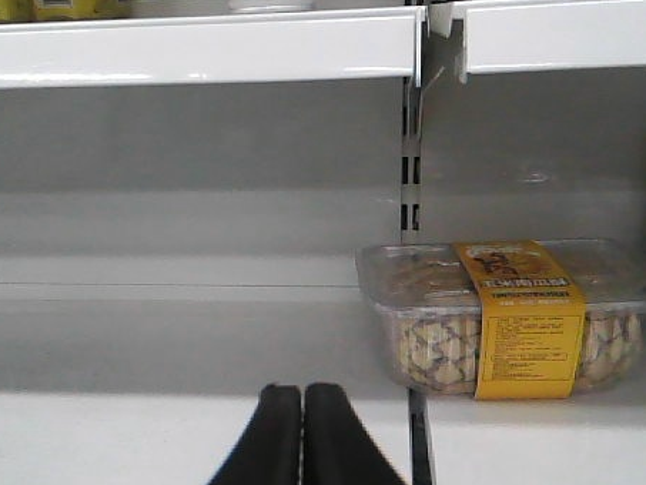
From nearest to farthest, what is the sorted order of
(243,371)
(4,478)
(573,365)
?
(4,478) < (573,365) < (243,371)

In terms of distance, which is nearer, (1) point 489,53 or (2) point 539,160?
(1) point 489,53

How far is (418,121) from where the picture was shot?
2.298 feet

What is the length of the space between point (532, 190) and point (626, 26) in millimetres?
410

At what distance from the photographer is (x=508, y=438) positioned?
0.513 meters

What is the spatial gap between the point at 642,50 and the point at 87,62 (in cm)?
25.6

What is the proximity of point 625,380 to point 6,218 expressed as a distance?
647 millimetres

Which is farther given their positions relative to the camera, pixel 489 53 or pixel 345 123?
pixel 345 123

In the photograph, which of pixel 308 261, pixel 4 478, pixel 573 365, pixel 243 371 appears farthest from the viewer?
pixel 308 261

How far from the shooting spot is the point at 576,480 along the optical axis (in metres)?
0.464

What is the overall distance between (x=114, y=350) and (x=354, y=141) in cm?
31.4

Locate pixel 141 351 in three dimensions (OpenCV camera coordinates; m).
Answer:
(-0.175, 0.105, 0.674)

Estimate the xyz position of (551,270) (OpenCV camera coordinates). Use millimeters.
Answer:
(180, 22, 565)

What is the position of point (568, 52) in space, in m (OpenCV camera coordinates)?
(0.105, -0.081, 0.309)

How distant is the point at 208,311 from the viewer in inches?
29.93

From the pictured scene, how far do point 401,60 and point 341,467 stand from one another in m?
0.276

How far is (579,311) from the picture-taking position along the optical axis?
0.515 meters

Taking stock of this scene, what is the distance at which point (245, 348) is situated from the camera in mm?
673

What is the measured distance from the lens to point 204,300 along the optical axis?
2.578 ft

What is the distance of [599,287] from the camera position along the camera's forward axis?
21.42 inches

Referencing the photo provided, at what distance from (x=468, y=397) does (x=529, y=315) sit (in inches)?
3.64

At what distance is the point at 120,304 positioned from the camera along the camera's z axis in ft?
2.578

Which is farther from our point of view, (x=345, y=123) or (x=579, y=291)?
(x=345, y=123)
